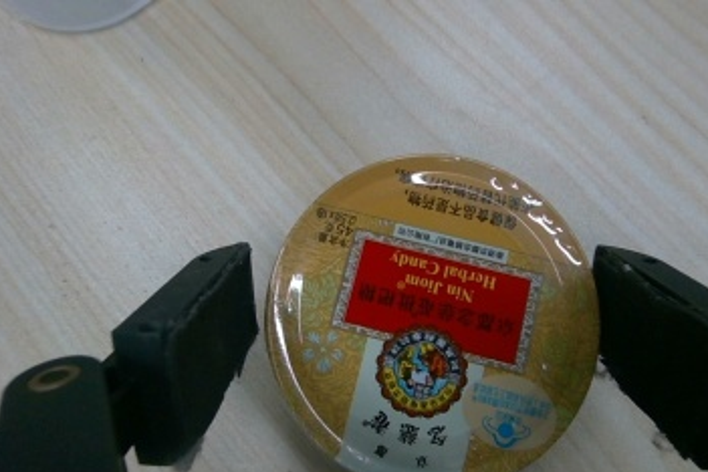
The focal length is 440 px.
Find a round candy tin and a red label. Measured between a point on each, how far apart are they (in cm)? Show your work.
Round candy tin: at (432, 307), depth ≈ 9.0 cm
Red label: at (414, 287), depth ≈ 9.1 cm
Gap across the image ≈ 0.5 cm
Depth gap = 9.1 − 9.0 = 0.1 cm
Total distance = √(gap across the image² + depth gap²) = √(0.5² + 0.1²) = 0.5 cm
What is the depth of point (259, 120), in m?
0.121
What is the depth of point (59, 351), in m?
0.110
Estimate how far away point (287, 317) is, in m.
0.082
